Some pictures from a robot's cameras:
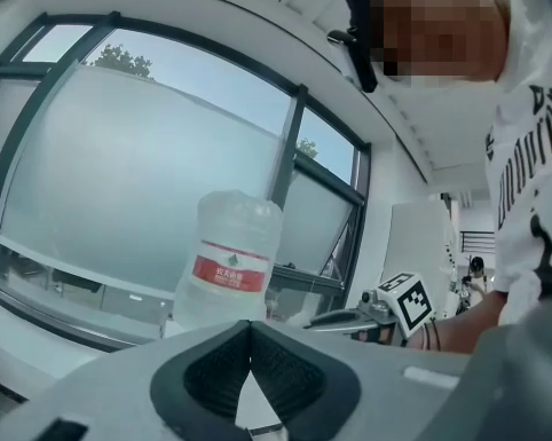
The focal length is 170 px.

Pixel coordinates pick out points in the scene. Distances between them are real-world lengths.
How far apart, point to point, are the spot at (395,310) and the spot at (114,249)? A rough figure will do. 1.10 meters
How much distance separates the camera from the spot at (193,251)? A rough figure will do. 0.43 meters
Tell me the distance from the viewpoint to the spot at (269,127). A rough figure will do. 1.19 meters
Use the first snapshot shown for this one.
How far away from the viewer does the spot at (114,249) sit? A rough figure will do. 0.66 meters
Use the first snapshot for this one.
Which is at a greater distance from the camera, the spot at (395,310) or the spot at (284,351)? the spot at (395,310)
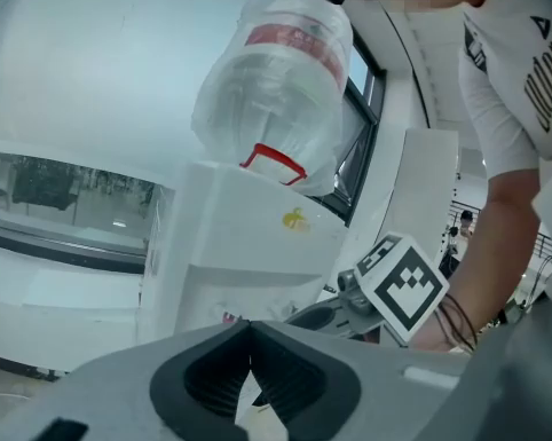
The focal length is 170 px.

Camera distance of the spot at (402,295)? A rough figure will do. 0.12 meters
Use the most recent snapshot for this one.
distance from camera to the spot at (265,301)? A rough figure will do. 0.28 meters
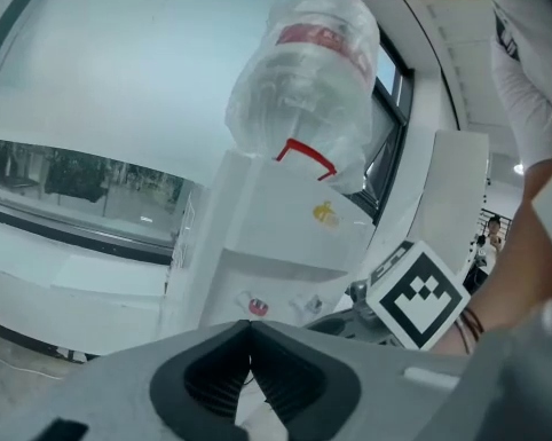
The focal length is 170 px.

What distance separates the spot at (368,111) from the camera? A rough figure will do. 0.30 meters
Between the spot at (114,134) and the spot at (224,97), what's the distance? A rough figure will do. 0.49 meters
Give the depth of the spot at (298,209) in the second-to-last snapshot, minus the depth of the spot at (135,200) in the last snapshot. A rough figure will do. -0.47 meters
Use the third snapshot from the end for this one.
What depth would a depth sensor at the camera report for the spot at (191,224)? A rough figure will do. 0.89 meters
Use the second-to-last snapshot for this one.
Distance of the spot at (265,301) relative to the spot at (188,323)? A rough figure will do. 0.13 meters
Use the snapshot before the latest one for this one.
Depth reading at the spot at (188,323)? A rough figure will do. 0.20 meters
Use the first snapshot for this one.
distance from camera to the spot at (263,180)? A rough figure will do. 1.13 meters
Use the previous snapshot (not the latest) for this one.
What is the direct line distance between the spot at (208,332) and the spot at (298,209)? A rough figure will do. 0.17 meters
